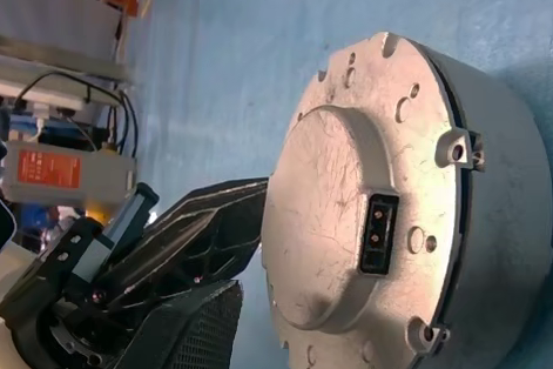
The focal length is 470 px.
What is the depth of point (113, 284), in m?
0.153
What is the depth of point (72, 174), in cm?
63.9
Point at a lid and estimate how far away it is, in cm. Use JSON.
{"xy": [338, 213], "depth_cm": 10.5}
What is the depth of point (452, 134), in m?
0.088
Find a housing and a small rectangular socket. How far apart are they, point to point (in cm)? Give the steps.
Housing: at (491, 206), depth ≈ 9.1 cm
Small rectangular socket: at (377, 232), depth ≈ 9.7 cm
Gap across the image ≈ 2.2 cm
Depth gap = 9.7 − 9.1 = 0.6 cm
Distance = √(gap across the image² + depth gap²) = √(2.2² + 0.6²) = 2.3 cm
